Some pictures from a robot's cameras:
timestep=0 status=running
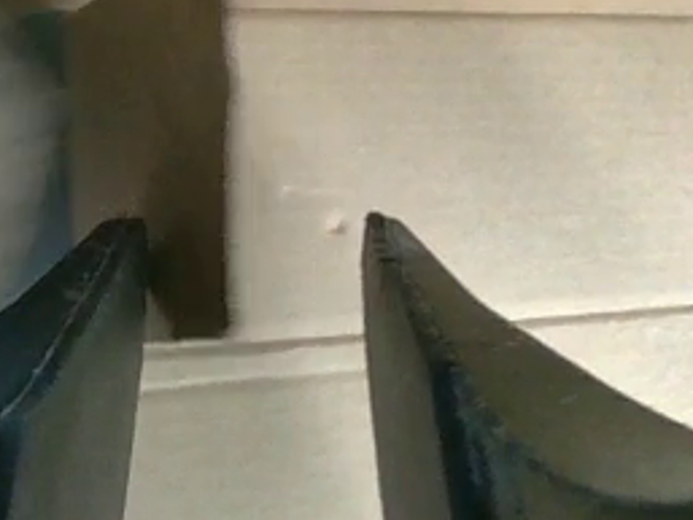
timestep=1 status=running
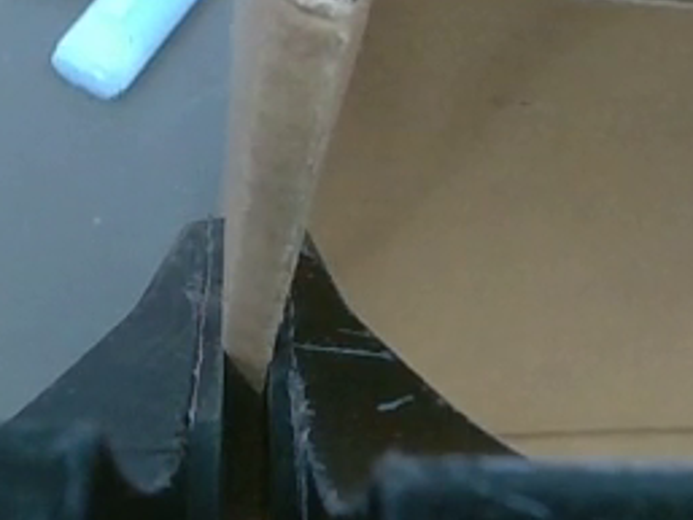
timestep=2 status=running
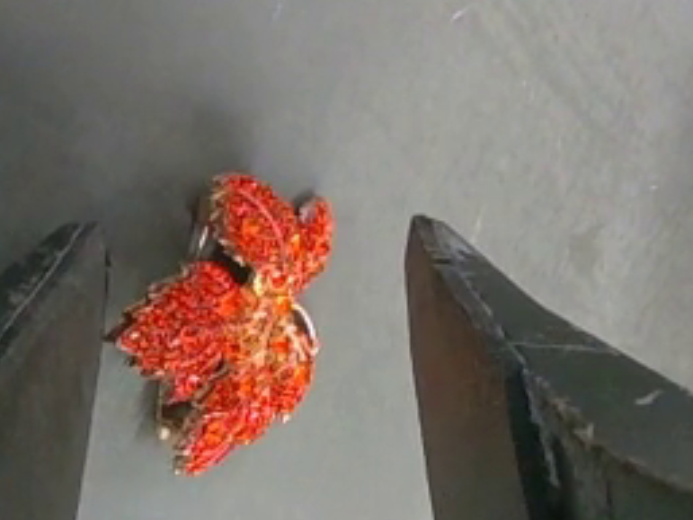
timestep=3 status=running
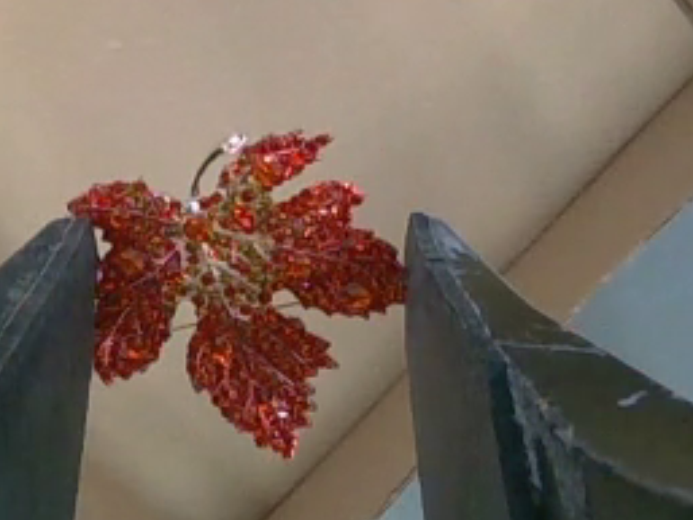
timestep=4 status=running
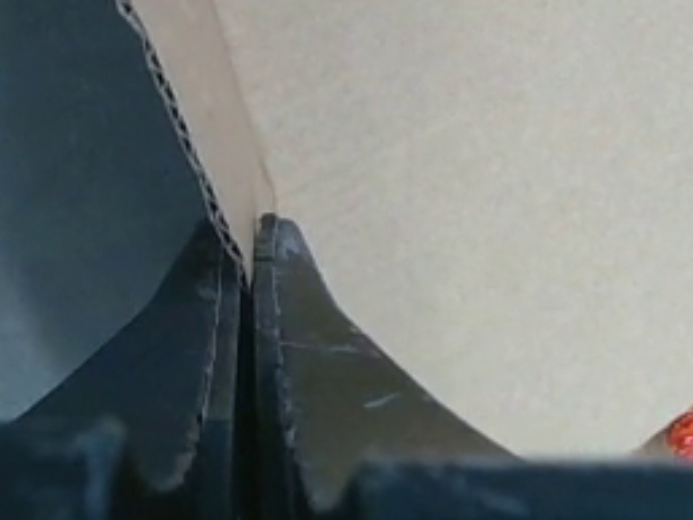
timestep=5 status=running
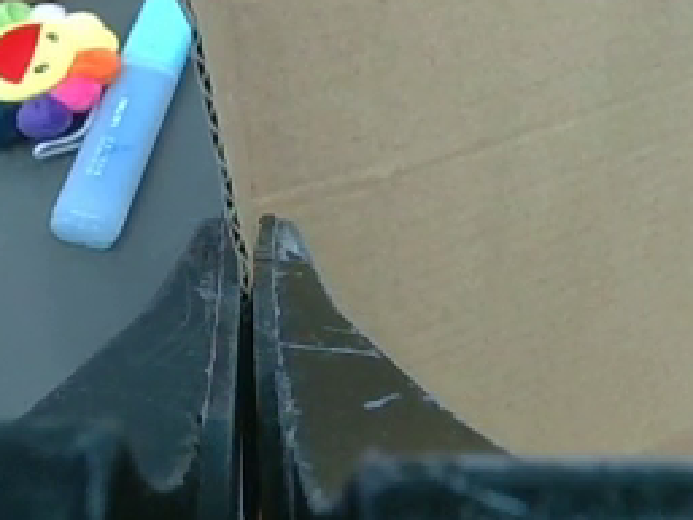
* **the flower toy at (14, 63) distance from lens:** 0.36 m
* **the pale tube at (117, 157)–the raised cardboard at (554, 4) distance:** 0.20 m
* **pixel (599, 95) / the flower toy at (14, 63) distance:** 0.24 m
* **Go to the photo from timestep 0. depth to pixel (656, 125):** 0.22 m
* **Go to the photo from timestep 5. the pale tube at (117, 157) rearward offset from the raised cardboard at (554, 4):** 0.17 m
